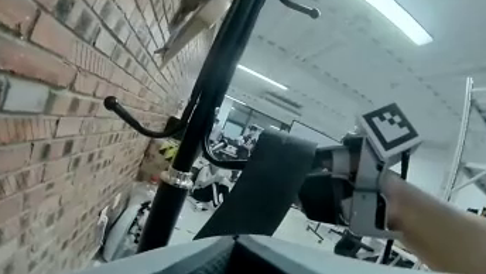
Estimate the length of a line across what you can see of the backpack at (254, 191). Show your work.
Real size ~ 6.2 cm
Edge pixels: (237, 180), (286, 211)
Apparent size = sqrt((286 - 237)**2 + (211 - 180)**2) = 58 px
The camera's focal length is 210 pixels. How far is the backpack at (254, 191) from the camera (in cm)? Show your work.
Distance from the camera = focal length * real size / apparent size = 210 * 6.2 / 58 = 22.4 cm
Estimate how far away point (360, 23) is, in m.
2.14
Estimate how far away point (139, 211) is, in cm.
124.8
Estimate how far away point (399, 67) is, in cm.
248.3
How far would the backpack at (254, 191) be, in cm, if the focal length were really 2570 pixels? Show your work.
Distance from the camera = focal length * real size / apparent size = 2570 * 6.2 / 58 = 274.7 cm
